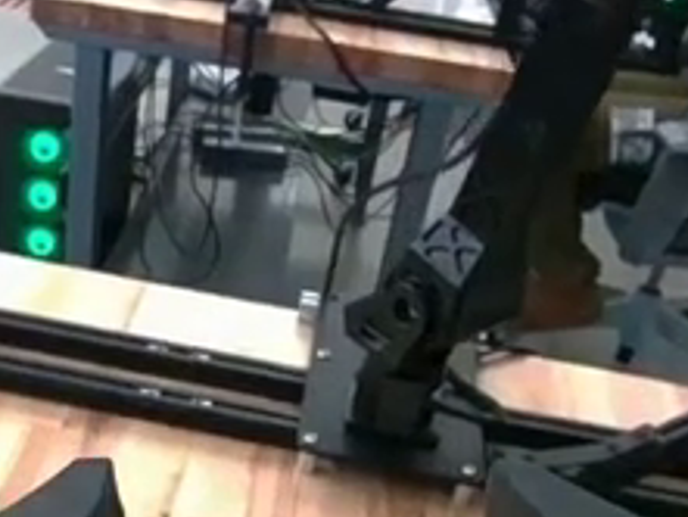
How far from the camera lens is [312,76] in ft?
5.459

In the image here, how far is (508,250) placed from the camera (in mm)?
613

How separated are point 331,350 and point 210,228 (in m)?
1.841

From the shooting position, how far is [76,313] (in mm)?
775

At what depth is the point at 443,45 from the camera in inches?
67.86

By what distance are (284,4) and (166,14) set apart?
0.219 m

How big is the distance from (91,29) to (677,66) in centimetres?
99.8

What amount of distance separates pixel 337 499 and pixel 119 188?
179.4cm

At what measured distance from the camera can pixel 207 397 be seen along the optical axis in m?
0.707

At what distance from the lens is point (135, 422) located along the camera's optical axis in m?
0.687

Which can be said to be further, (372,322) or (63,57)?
(63,57)

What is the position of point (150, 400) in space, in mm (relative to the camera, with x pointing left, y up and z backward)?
(136, -99, -693)

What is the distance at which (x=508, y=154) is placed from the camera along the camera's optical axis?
584 millimetres

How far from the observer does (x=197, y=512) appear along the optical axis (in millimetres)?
623

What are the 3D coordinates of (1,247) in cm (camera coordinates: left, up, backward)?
(81.7, 2.7, -233.1)

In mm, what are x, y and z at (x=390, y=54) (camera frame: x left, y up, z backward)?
(-67, 320, -1645)

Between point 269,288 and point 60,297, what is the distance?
1.567 m

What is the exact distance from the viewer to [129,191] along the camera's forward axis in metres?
2.455

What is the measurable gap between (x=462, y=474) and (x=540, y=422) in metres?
0.093
